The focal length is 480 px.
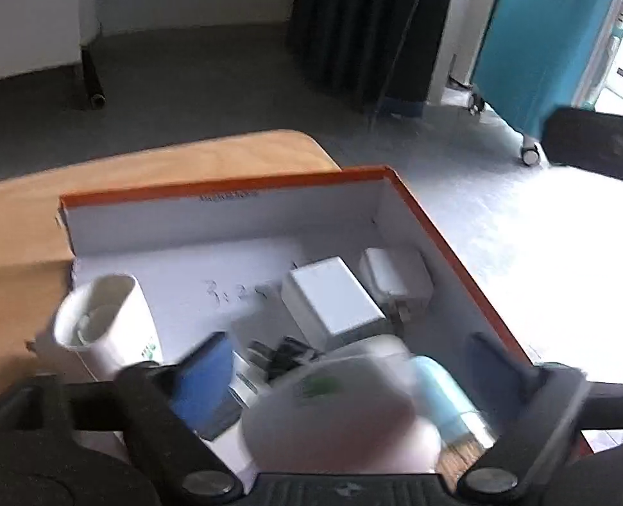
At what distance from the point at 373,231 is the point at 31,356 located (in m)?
0.248

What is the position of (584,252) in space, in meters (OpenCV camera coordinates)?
(0.657, 0.004, 1.029)

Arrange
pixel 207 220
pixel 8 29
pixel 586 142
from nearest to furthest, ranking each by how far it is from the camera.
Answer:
pixel 586 142, pixel 207 220, pixel 8 29

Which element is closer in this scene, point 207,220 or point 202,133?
point 207,220

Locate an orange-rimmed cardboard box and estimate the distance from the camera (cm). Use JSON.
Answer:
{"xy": [239, 188], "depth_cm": 30.5}

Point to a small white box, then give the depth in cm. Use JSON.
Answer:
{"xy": [332, 306], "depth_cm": 26.2}

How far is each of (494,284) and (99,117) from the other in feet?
3.364

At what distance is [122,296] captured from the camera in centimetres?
21.8

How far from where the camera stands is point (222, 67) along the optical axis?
139.5 centimetres

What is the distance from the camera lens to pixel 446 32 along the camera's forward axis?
1.177 metres

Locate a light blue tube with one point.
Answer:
(444, 403)

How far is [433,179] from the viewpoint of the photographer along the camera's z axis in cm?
112.9

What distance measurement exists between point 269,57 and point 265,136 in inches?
47.10

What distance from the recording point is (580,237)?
3.509 ft

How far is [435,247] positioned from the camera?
287mm

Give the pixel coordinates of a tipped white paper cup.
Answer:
(111, 326)

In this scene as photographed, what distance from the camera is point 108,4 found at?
4.187 feet

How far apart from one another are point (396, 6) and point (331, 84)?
14.37 inches

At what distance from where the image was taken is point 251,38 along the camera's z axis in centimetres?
156.0

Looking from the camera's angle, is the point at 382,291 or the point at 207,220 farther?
the point at 207,220

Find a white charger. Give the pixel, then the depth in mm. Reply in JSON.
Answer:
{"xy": [396, 278], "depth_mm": 282}

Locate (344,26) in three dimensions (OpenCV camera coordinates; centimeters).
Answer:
(8.4, -62.4, 122.1)
